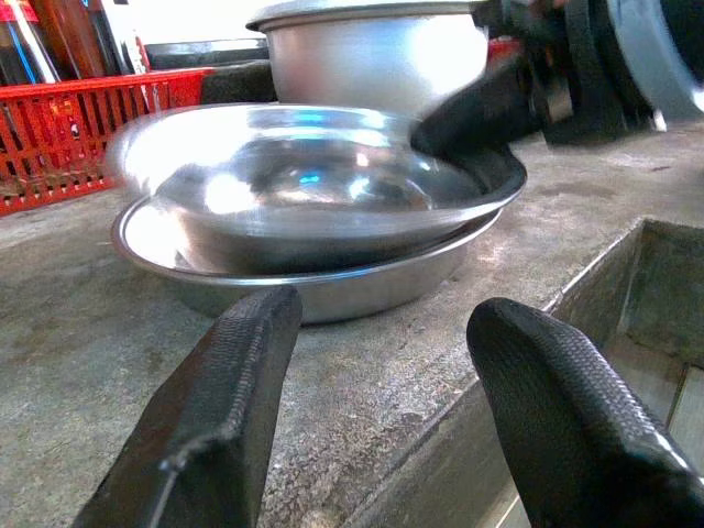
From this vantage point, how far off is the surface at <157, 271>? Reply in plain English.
The surface at <157, 271> lies at roughly 150 millimetres from the camera.
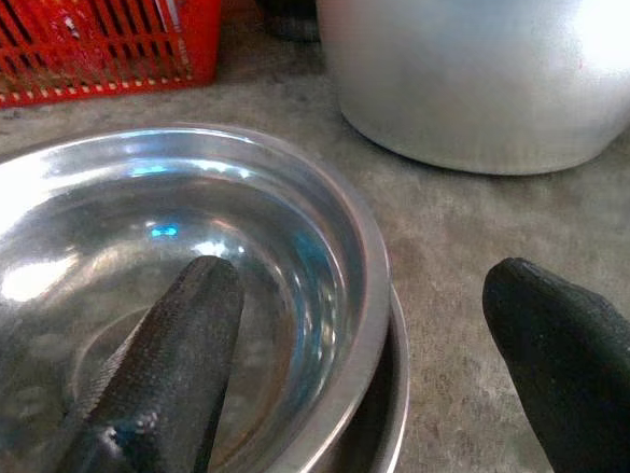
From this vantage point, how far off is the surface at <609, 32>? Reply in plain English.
The surface at <609, 32> lies at roughly 164 millimetres from the camera.
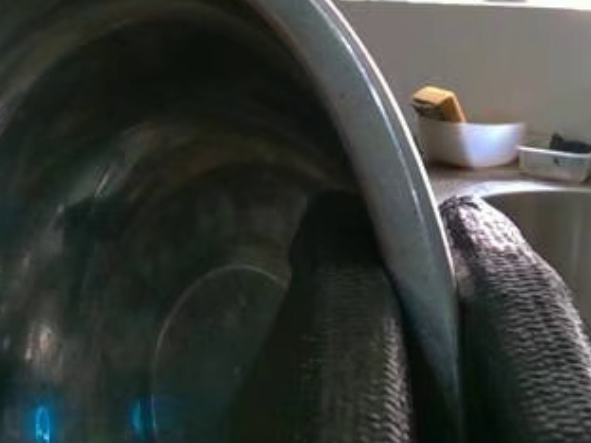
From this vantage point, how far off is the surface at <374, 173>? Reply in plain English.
The surface at <374, 173> lies at roughly 77 millimetres from the camera.
